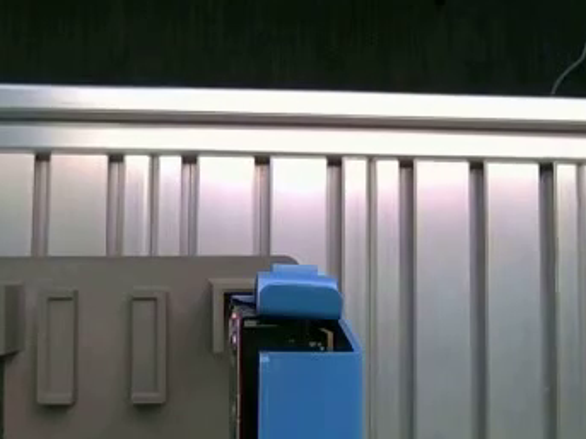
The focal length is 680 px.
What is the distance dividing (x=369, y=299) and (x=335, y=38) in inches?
36.26

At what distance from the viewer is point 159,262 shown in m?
0.347

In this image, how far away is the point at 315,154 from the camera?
14.67 inches

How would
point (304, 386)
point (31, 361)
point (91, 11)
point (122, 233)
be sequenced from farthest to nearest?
point (91, 11), point (122, 233), point (31, 361), point (304, 386)

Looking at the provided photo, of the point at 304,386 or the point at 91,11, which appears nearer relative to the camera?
the point at 304,386

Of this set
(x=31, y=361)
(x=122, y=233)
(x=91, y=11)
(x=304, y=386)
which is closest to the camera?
(x=304, y=386)

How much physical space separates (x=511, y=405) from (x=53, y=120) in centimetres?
29.2

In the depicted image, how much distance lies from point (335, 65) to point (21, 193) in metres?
0.923

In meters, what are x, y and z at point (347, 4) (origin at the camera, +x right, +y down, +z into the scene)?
(0.095, -0.382, 1.224)

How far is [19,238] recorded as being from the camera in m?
0.348

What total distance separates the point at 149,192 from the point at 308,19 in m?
0.923

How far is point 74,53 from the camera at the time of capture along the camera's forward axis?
3.799 feet

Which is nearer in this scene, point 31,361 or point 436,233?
point 31,361

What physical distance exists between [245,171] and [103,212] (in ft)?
0.260

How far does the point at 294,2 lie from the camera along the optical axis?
1.212 meters

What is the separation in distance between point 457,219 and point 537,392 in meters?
0.104

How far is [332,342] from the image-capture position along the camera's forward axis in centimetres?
14.1

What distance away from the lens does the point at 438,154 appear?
38.0 centimetres

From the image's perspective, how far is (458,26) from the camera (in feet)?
4.087

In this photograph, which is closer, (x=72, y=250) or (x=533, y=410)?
(x=72, y=250)

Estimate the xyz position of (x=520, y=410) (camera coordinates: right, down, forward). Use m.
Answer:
(0.123, 0.104, 0.372)

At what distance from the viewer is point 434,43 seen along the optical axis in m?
1.237

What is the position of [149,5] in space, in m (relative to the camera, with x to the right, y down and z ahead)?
(-0.253, -0.374, 1.181)
